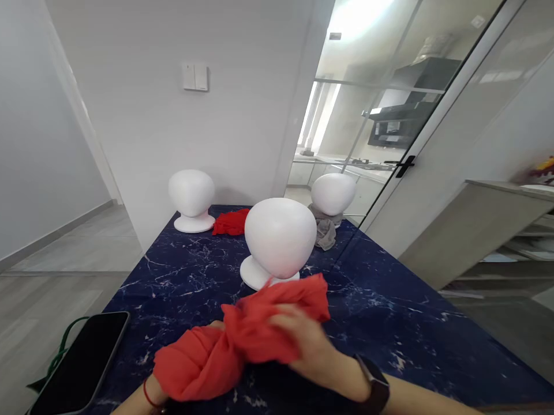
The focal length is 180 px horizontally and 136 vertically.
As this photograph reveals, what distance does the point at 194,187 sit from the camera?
0.547 metres

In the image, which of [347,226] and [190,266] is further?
[347,226]

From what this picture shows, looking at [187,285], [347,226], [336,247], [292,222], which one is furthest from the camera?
[347,226]

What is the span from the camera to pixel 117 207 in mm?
2010

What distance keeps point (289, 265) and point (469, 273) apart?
4.577ft

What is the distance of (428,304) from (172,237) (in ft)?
2.489

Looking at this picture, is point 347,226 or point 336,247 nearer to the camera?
point 336,247

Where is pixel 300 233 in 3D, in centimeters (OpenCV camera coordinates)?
(4.5, 6.8, 37.1)

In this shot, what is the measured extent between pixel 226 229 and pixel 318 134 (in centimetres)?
326.8

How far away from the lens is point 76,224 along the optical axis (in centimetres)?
163.7

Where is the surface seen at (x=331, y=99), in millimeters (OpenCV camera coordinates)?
(840, -2320, 3105)

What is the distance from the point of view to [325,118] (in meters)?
3.208

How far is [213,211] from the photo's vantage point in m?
0.812

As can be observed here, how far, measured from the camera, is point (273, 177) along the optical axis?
840mm

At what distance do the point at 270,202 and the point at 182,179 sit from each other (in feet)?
1.091

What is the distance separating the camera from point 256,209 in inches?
15.78

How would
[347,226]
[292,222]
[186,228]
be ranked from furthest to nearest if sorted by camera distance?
1. [347,226]
2. [186,228]
3. [292,222]

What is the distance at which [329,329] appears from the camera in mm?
388

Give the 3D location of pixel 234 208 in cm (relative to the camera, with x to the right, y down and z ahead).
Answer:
(-21.8, 0.8, 87.8)

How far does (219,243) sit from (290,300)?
36.5 centimetres

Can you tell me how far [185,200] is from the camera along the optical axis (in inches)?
21.56

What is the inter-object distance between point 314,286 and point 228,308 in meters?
0.153
